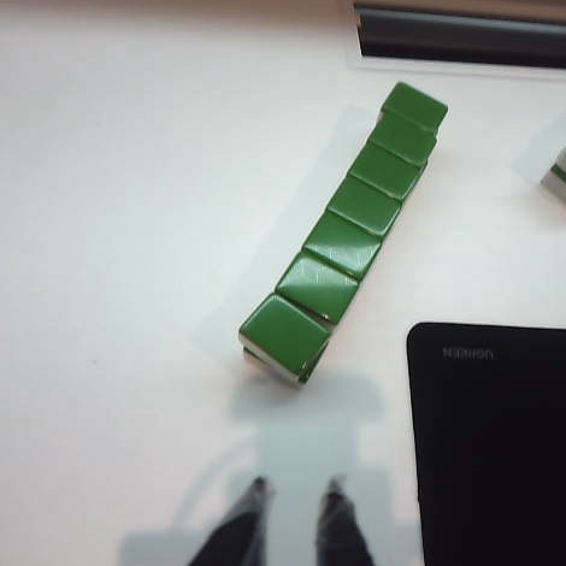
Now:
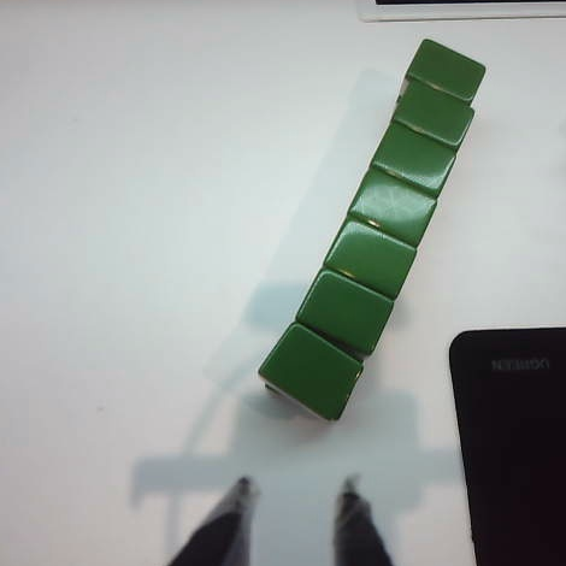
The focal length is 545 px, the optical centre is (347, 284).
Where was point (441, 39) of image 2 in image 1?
[412, 82]
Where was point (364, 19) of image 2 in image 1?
[351, 67]
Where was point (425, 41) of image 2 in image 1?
[399, 83]
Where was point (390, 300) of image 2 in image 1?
[356, 282]
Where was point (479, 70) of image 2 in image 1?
[442, 109]
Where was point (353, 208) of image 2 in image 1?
[330, 206]
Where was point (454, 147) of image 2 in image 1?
[418, 167]
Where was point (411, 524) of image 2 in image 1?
[364, 483]
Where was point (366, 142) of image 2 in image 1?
[346, 163]
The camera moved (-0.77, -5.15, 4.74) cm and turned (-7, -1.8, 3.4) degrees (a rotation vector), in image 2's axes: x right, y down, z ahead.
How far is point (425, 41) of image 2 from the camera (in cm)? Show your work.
Same point in image 1: (399, 83)
Lens distortion: small
With the camera's turn undone = (399, 83) rotated by (7, 1.8, -3.4) degrees = (405, -1)
Disparity in y = -1 - 41 = -42 px
Pixels from centre = -1 - 284 = -285 px
Depth = (focal length * move down - pixels from centre * move ahead) / disparity = (545 * (-5.15) - (-285) * 4.74) / (-42) = (-2806.75 - (-1350.9)) / (-42) = -1455.85 / (-42) = 34.7 cm
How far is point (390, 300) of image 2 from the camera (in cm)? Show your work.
Same point in image 1: (356, 282)
Lens distortion: small
With the camera's turn undone = (356, 282) rotated by (7, 1.8, -3.4) degrees = (371, 214)
Disparity in y = 214 - 300 = -86 px
Pixels from centre = 214 - 284 = -70 px
Depth = (focal length * move down - pixels from centre * move ahead) / disparity = (545 * (-5.15) - (-70) * 4.74) / (-86) = (-2806.75 - (-331.8)) / (-86) = -2474.95 / (-86) = 28.8 cm
